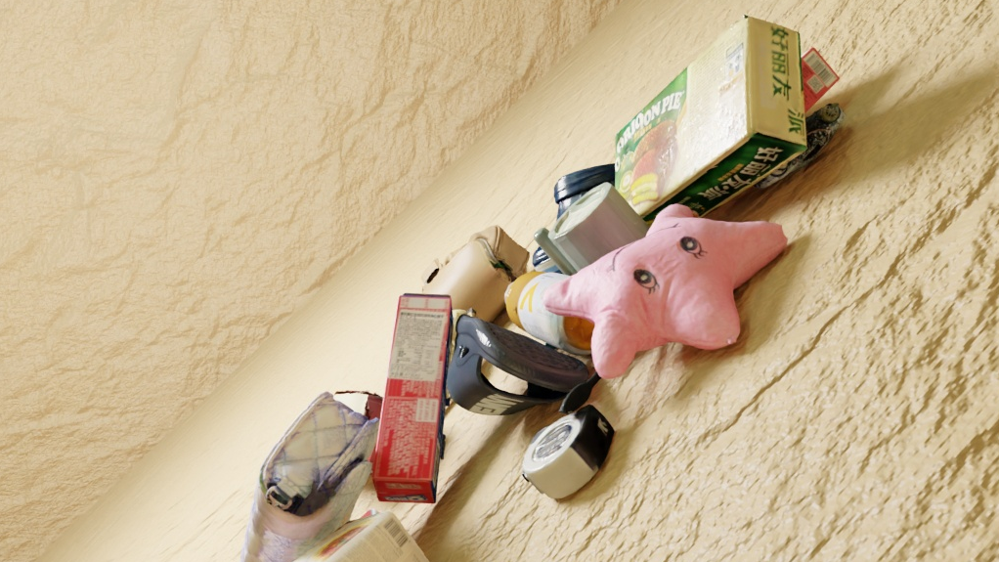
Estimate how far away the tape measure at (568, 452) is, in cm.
68.0
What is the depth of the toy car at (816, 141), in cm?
81.4
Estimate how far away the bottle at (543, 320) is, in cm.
87.0
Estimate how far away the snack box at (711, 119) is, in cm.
83.4
